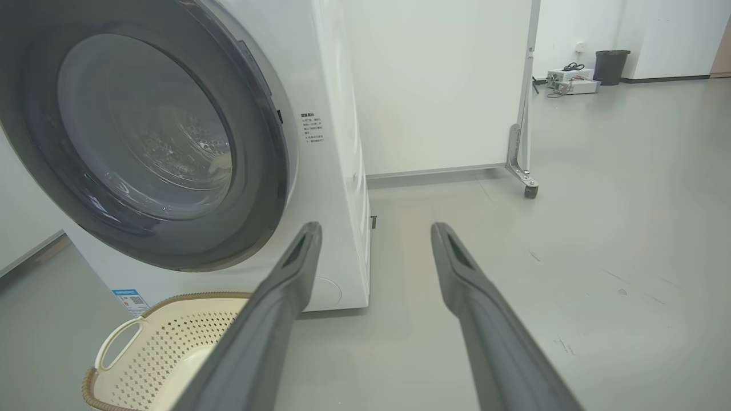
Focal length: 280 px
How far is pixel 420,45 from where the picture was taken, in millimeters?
about 896 mm

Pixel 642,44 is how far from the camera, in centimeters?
about 240.1 cm

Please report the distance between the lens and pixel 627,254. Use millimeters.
about 703 mm

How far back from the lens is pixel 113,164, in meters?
about 0.488 m

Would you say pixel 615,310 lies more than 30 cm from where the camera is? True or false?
true

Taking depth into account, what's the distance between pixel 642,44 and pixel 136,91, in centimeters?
about 380.6 cm

